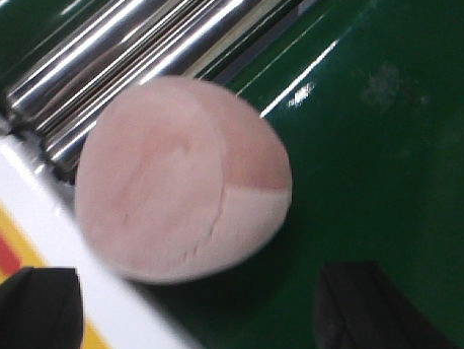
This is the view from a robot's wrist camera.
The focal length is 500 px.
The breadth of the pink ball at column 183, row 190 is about 3.7 inches.
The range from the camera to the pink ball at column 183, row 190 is 7.3 inches.
